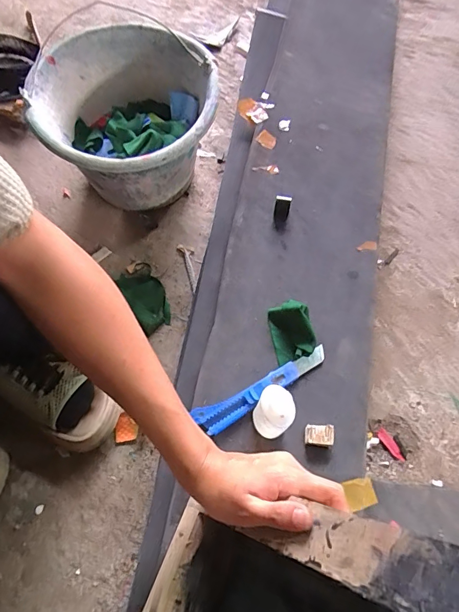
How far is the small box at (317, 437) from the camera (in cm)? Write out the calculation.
Endpoints: (304, 436), (334, 436)
Real size ≈ 3.2 cm
Size in pixels = 334 - 304 = 30 px
Focal length ≈ 410 px
Depth = focal length × real size / size in pixels = 410 × 3.2 / 30 = 43.7 cm
